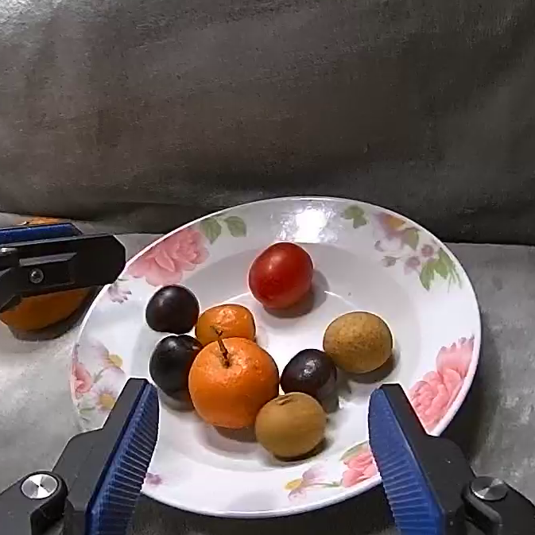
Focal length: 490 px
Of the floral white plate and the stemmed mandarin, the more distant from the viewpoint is the floral white plate.
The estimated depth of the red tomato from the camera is 233 millimetres.
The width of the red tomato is 33 millimetres.
